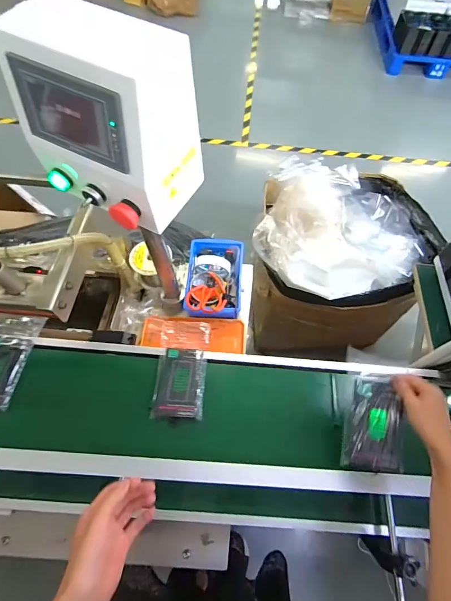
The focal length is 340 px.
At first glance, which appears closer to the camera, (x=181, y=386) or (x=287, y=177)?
(x=181, y=386)

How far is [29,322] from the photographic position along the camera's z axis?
758mm

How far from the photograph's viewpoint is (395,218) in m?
1.17

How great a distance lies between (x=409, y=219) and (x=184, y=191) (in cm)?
94.4

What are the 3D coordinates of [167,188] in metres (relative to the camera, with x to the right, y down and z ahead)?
(-0.072, -0.147, 0.436)

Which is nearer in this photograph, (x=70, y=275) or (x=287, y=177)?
(x=70, y=275)

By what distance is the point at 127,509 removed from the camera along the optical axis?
0.48 m

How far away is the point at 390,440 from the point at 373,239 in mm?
754

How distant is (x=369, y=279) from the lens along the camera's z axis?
1.06 metres

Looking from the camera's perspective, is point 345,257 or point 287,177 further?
point 287,177

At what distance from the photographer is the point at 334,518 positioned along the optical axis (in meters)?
0.63

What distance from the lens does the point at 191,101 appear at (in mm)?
398

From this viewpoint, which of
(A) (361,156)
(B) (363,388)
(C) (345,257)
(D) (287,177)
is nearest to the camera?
(B) (363,388)

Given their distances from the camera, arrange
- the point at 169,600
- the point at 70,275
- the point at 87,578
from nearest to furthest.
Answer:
the point at 87,578
the point at 70,275
the point at 169,600

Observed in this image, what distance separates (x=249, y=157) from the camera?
2.05 m

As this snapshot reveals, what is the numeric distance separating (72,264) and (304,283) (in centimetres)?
69.0

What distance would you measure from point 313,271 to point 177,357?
547 millimetres

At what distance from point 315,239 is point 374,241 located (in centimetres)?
20.3

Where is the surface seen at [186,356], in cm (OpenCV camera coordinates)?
(-7.5, 10.9, 70.4)

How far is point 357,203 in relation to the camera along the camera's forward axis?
1197 millimetres

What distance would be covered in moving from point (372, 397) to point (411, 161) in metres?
2.01

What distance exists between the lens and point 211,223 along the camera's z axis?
227.6 cm

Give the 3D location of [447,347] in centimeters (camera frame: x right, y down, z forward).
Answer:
(47.3, 9.6, 67.6)
